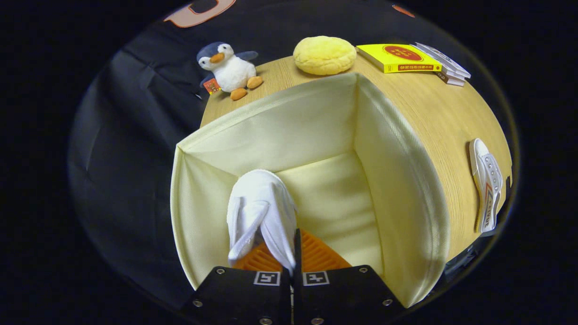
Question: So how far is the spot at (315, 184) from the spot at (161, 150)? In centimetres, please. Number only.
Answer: 81.7

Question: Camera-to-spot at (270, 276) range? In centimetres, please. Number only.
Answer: 6.0

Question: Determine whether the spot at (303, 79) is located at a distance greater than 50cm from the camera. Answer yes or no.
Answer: No.

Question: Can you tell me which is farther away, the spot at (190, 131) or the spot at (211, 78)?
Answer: spot at (190, 131)

